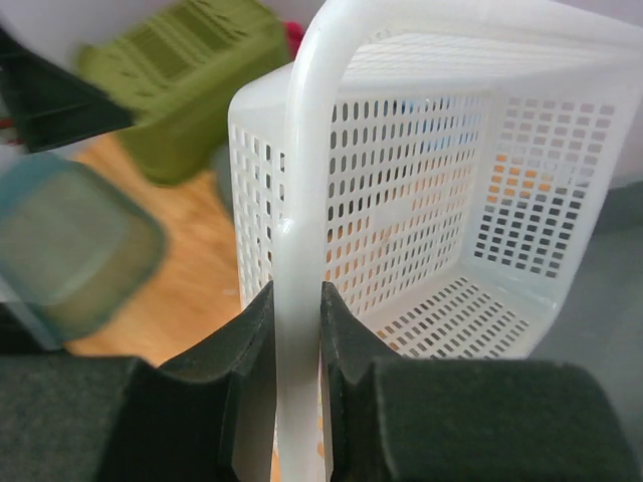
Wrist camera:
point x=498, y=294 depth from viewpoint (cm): 37
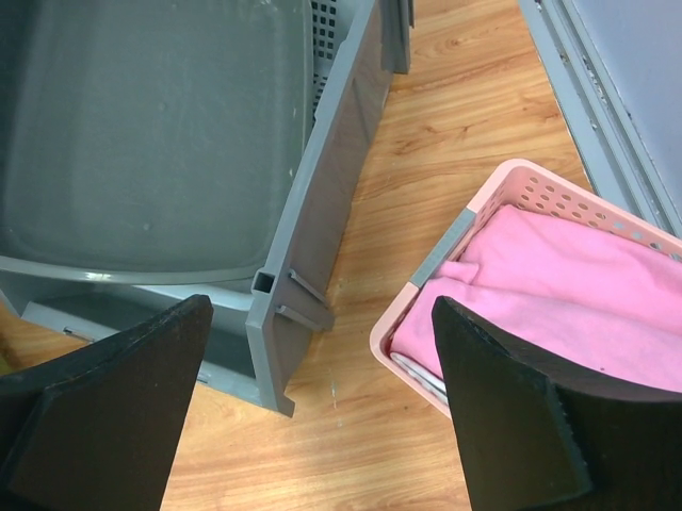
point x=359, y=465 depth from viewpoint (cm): 38
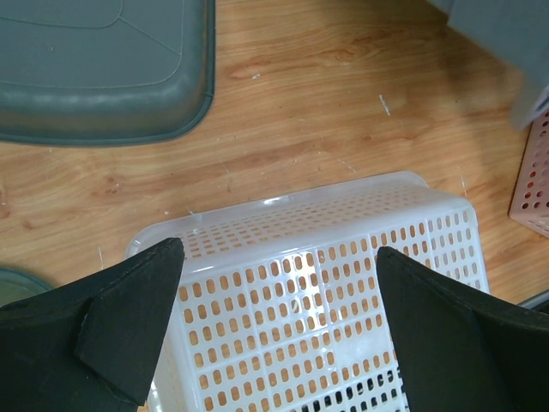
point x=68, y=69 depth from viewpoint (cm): 25
